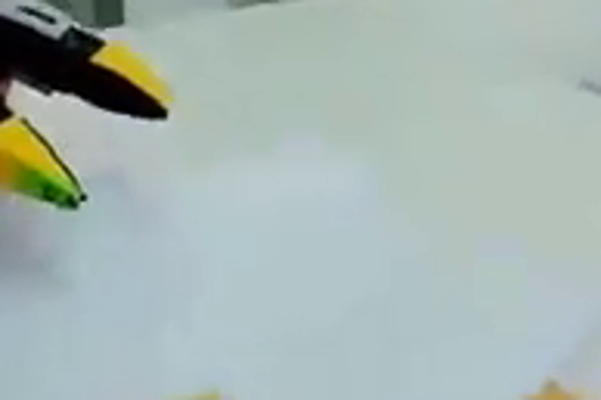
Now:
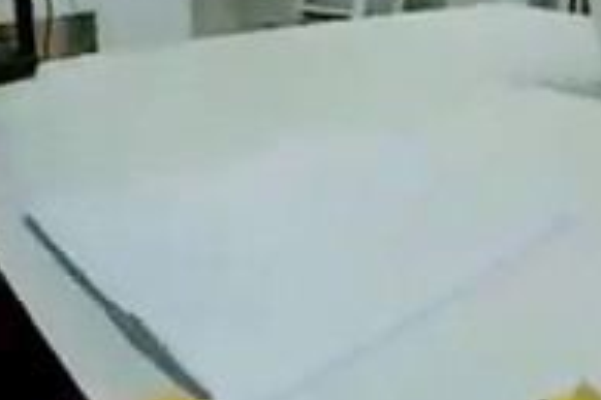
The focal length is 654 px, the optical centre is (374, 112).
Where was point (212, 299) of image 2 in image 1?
out of view
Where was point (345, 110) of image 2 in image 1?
[291, 125]
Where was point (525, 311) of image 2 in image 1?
out of view
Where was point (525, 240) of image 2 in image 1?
out of view
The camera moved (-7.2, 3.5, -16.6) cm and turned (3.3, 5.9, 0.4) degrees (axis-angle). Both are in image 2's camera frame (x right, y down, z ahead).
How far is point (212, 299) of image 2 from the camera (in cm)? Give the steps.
In image 1: out of view, so can't triangulate
Depth by eye: about 28.8 cm
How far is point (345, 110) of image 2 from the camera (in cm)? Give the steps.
In image 1: (291, 125)
Lens distortion: small
Without the rotation = (291, 125) rotated by (-3.3, -5.9, -0.4) degrees = (221, 164)
Parallax in x = 221 - 345 = -124 px
Pixels from centre = 221 - 374 = -153 px
Depth = (focal length * move right - pixels from centre * move ahead) / parallax = (654 * (-7.2) - (-153) * (-16.6)) / (-124) = (-4708.8 - 2539.8) / (-124) = -7248.6 / (-124) = 58.5 cm
